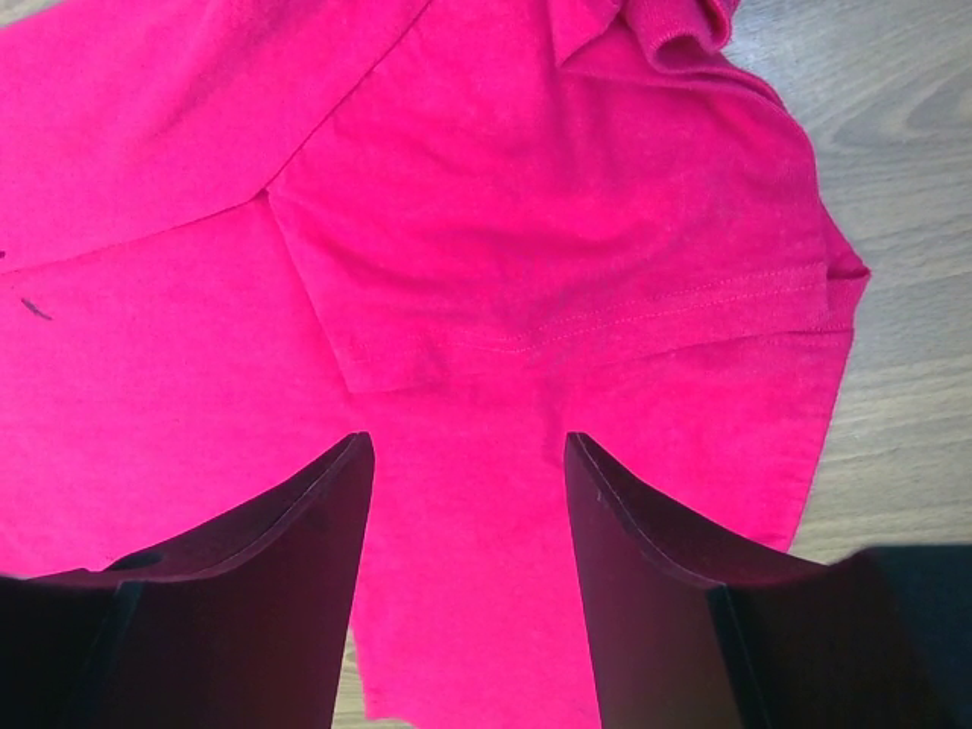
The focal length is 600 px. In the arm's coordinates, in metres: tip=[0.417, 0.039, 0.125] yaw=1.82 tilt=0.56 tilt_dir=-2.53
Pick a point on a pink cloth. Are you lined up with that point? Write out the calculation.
Pink cloth: pixel (463, 231)
Spot straight below the gripper: (532, 328)
Offset right in the picture ≈ -0.027 m
Offset up in the picture ≈ 0.039 m
Picture right, in the arm's axes = (cos(yaw), sin(yaw)) = (cos(1.82), sin(1.82)) = (-0.247, 0.969)
Picture up, in the arm's axes = (-sin(yaw), cos(yaw)) = (-0.969, -0.247)
Move = offset right × picture right + offset up × picture up = -0.027 × (-0.247, 0.969) + 0.039 × (-0.969, -0.247) = (-0.031, -0.036) m
Goal = tip + move = (0.417, 0.039) + (-0.031, -0.036) = (0.386, 0.003) m
Length of the move = √((-0.031)² + (-0.036)²) = 0.048 m
Lined up (within 0.02 m)? 0.048 ≥ 0.02, so no
